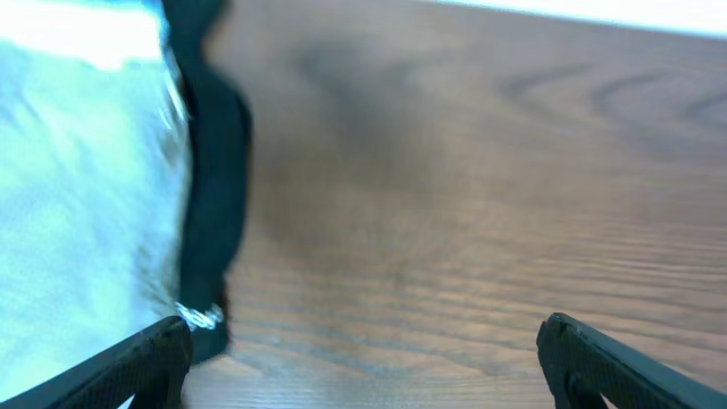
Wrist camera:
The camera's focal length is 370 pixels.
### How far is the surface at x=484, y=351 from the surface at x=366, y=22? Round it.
approximately 12 in

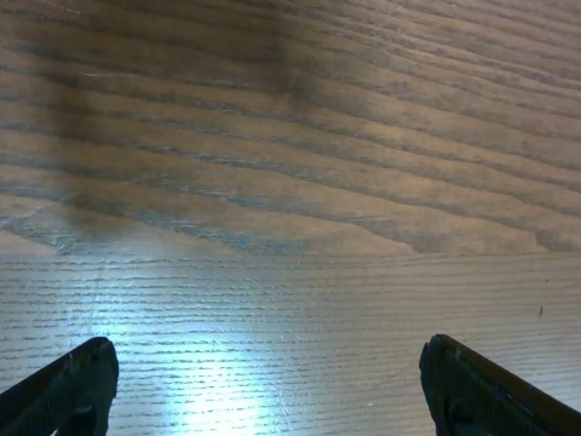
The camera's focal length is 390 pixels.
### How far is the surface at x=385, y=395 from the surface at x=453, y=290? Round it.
approximately 3 in

